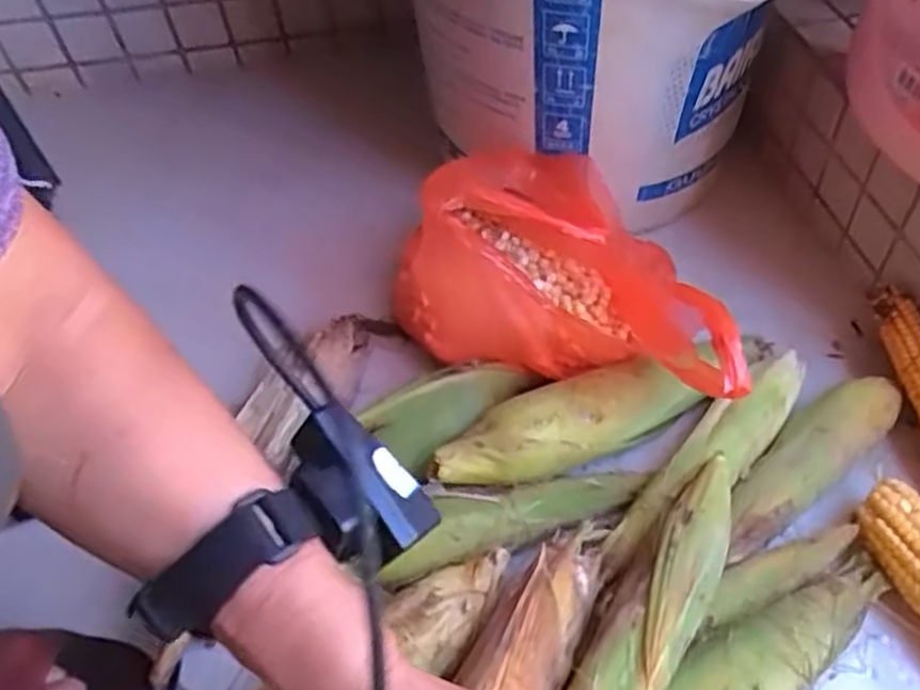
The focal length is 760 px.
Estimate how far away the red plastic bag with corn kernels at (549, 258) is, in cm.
49.8
